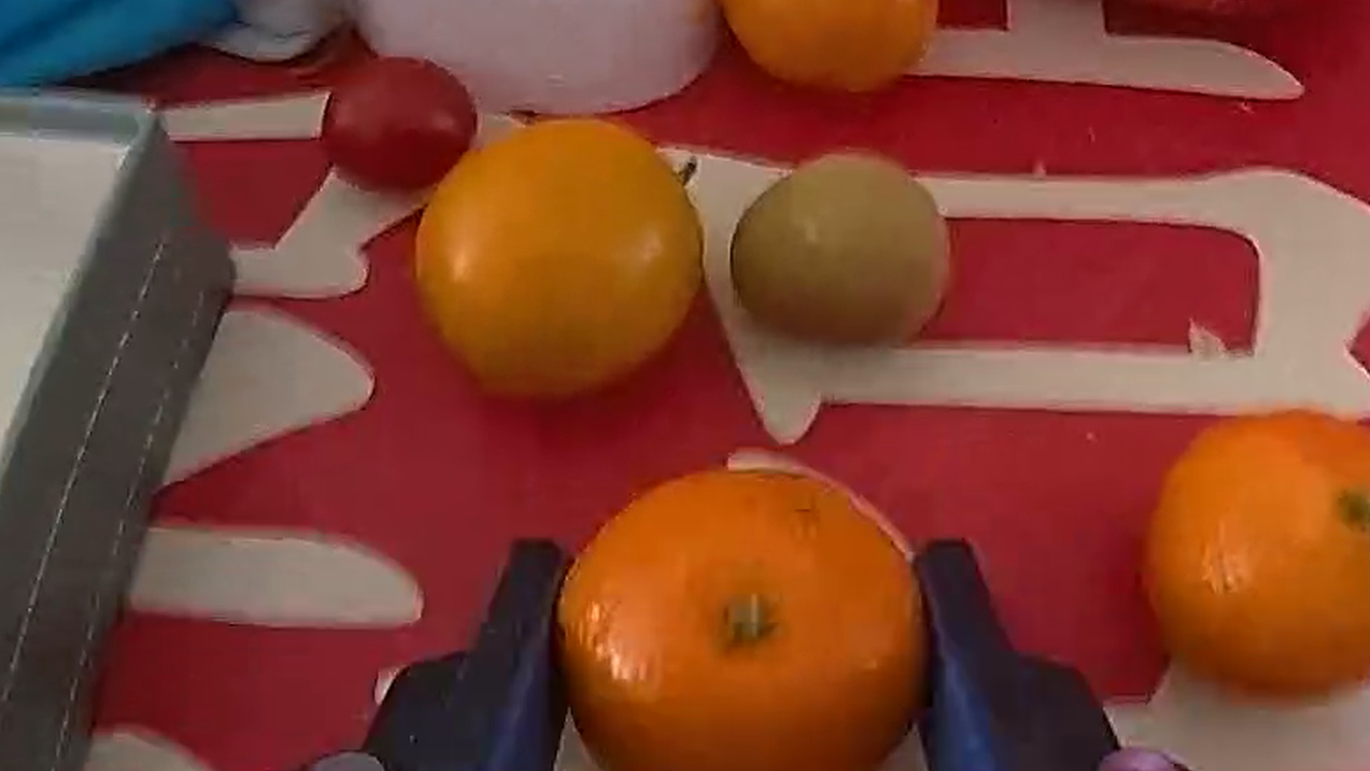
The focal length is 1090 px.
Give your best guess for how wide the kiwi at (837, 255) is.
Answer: ~1.1 inches
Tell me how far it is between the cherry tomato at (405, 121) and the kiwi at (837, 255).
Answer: ~2.7 inches
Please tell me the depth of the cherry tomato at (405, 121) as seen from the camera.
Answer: ~6.1 inches
